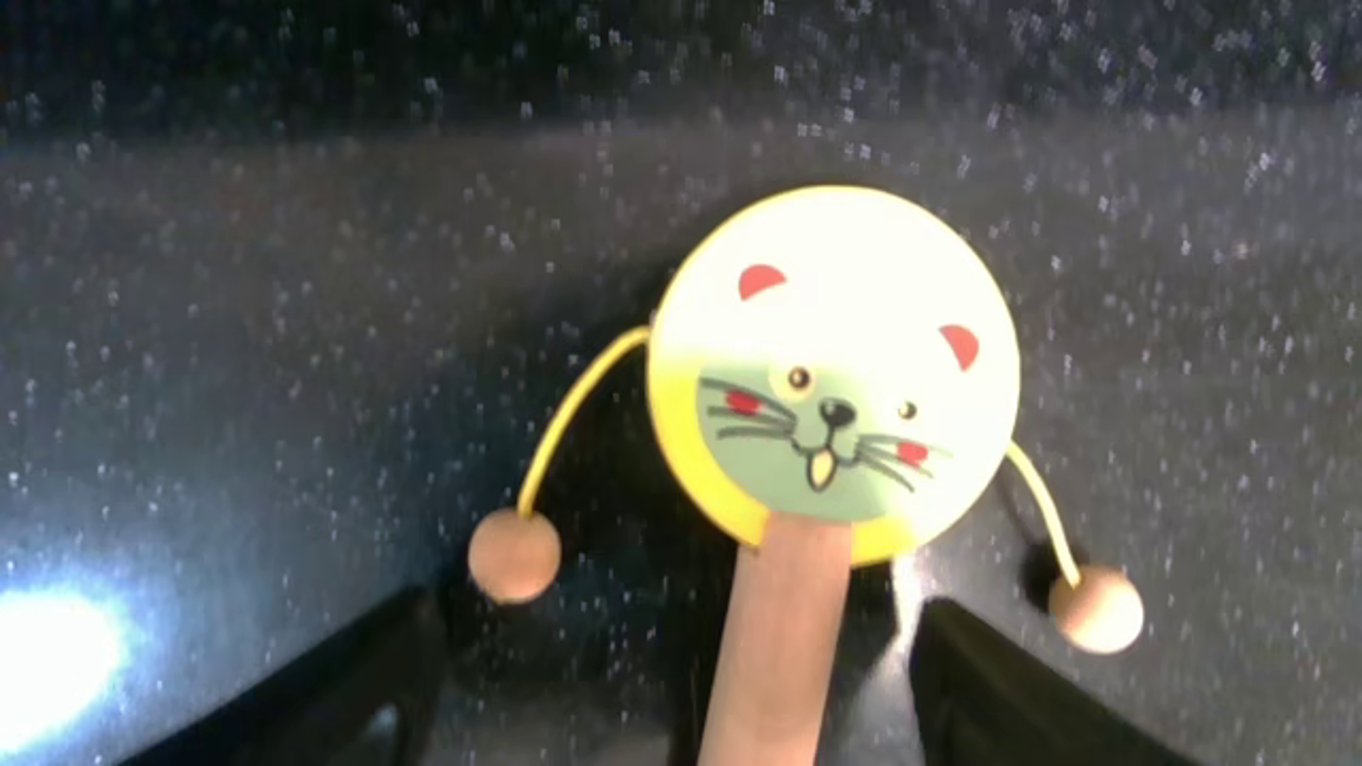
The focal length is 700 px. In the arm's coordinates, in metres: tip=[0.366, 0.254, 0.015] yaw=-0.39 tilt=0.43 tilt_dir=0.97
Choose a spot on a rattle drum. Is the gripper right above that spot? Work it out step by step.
Rattle drum: pixel (837, 373)
Spot straight below the gripper: (678, 600)
Offset right in the image ≈ 0.017 m
Offset up in the image ≈ 0.035 m
Image right, in the arm's axes = (cos(yaw), sin(yaw)) = (cos(-0.39), sin(-0.39)) = (0.925, -0.380)
Image up, in the arm's axes = (-sin(yaw), cos(yaw)) = (0.380, 0.925)
Move = offset right × image right + offset up × image up = 0.017 × (0.925, -0.380) + 0.035 × (0.380, 0.925) = (0.029, 0.026) m
New position = tip + move = (0.366, 0.254) + (0.029, 0.026) = (0.395, 0.280) m
Distance to move = √(0.029² + 0.026²) = 0.039 m
Lined up (within 0.02 m)? 0.039 ≥ 0.02, so no
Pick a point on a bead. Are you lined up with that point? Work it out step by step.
Bead: pixel (516, 556)
Spot straight below the gripper: (678, 600)
Offset right in the image ≈ -0.022 m
Offset up in the image ≈ 0.009 m
Image right, in the arm's axes = (cos(yaw), sin(yaw)) = (cos(-0.39), sin(-0.39)) = (0.925, -0.380)
Image up, in the arm's axes = (-sin(yaw), cos(yaw)) = (0.380, 0.925)
Move = offset right × image right + offset up × image up = -0.022 × (0.925, -0.380) + 0.009 × (0.380, 0.925) = (-0.017, 0.017) m
New position = tip + move = (0.366, 0.254) + (-0.017, 0.017) = (0.349, 0.271) m
Distance to move = √((-0.017)² + 0.017²) = 0.024 m
Lined up (within 0.02 m)? 0.024 ≥ 0.02, so no
